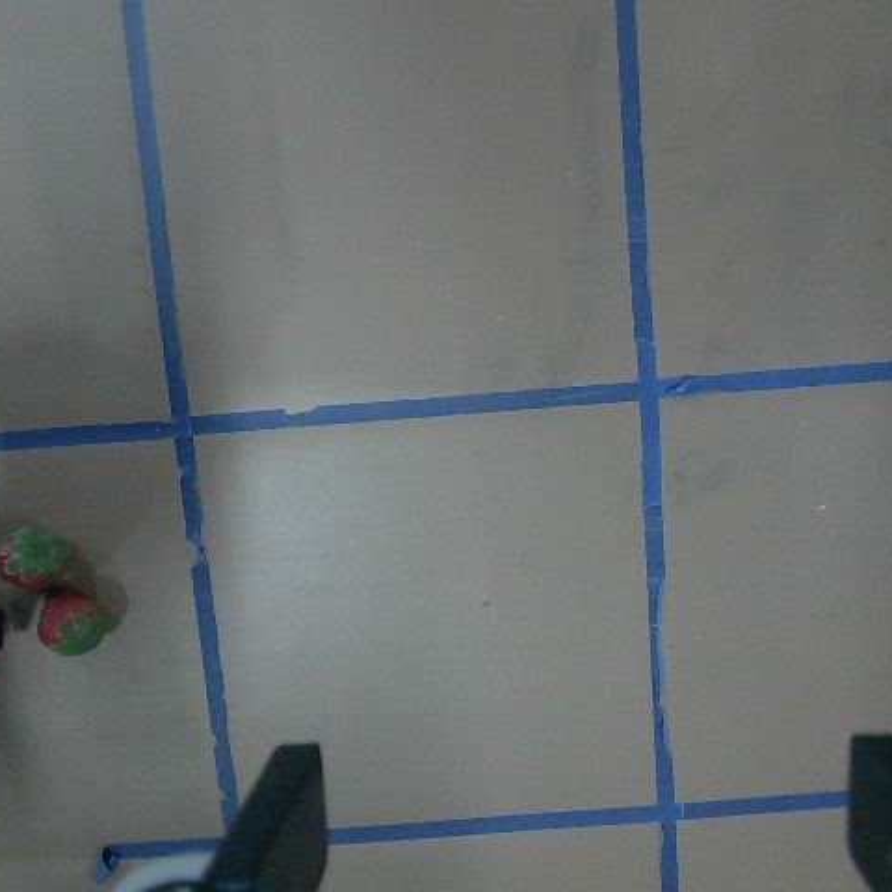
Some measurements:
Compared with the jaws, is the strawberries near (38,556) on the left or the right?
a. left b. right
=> a. left
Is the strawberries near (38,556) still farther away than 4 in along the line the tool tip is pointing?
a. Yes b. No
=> a. Yes
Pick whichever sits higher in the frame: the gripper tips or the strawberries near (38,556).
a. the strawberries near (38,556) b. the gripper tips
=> a. the strawberries near (38,556)
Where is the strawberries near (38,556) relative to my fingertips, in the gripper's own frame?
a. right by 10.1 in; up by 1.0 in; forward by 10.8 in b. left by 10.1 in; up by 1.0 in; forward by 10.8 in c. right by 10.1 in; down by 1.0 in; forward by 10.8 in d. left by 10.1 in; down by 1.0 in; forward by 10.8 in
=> d. left by 10.1 in; down by 1.0 in; forward by 10.8 in
